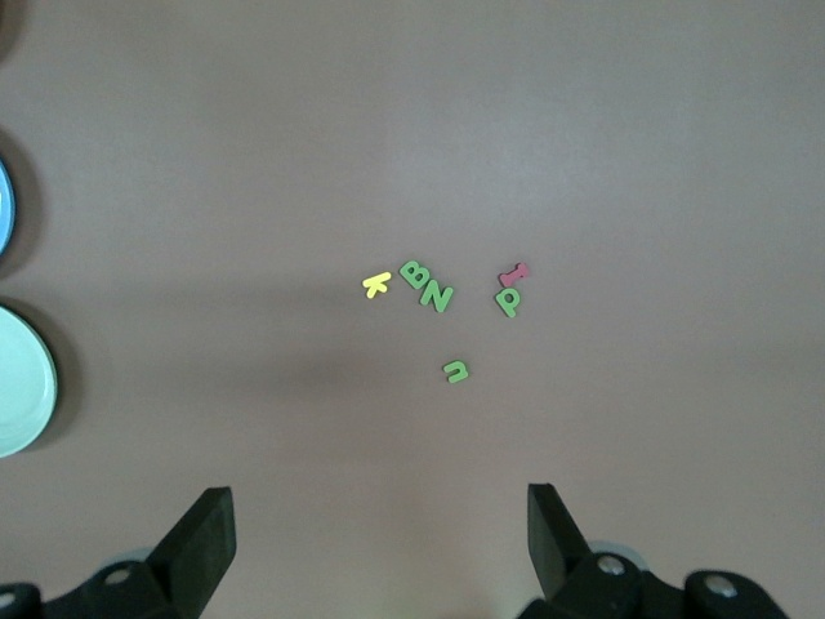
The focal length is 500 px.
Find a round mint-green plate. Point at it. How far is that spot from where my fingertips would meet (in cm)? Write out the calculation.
Where the fingertips would meet: at (382, 493), depth ≈ 16.4 cm
Round mint-green plate: at (27, 366), depth ≈ 58.8 cm
Forward = object depth - fingertip depth = 58.8 - 16.4 = 42.4 cm
Right of the fingertips ≈ -45.1 cm
Down from the fingertips ≈ 0.6 cm
Distance = sqrt(forward^2 + right^2 + down^2) = sqrt(42.4^2 + (-45.1)^2 + 0.6^2) = 61.9 cm
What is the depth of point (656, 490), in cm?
62.7
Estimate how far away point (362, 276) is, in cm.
57.5
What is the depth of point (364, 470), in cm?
62.0
